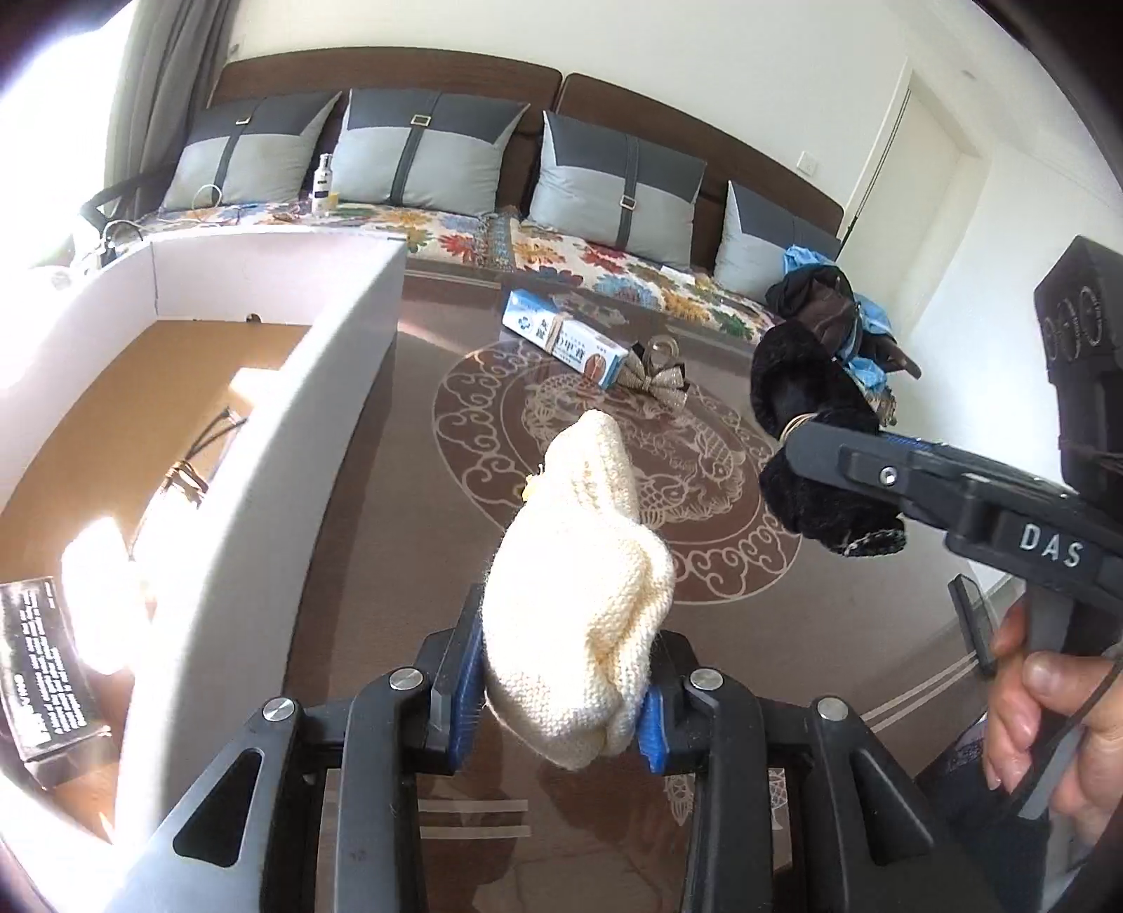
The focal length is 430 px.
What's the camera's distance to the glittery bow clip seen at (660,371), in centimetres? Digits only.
43.4
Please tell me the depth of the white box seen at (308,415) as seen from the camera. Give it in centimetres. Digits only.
17.4
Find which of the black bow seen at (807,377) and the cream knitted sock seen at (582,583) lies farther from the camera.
black bow
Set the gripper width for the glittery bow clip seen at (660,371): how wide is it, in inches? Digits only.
2.7
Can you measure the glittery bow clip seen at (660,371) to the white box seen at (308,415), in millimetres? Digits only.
356
